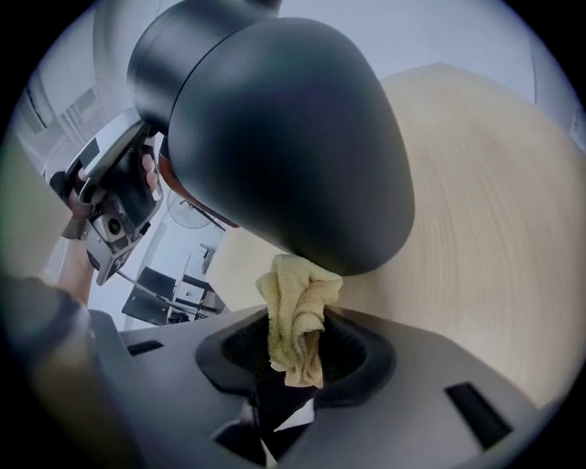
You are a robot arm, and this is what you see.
[INFO] camera-to-point (244, 301) distance: 0.26 m.
[INFO] point (184, 289) observed depth: 2.64 m.
[INFO] point (169, 255) z-depth: 2.49 m.
[INFO] point (233, 303) camera depth: 0.29 m.
[INFO] point (217, 278) z distance from camera: 0.43 m.
[INFO] nearer to lens (point (205, 256) / point (276, 343)): Point (276, 343).
[INFO] straight-line distance point (205, 256) to point (217, 278): 3.09 m.
